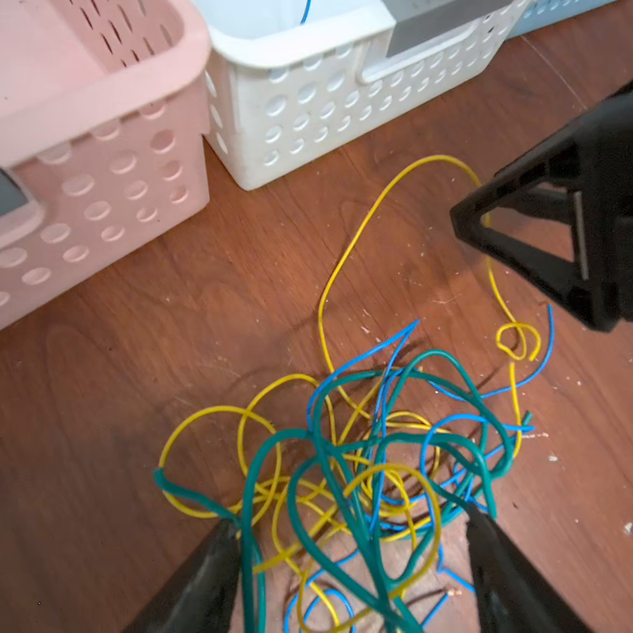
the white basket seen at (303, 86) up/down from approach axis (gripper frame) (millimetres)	up by 103
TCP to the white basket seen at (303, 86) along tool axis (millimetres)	99
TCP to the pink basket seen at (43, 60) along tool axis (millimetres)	144
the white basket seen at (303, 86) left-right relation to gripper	left
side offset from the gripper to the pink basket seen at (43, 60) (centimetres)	left by 15
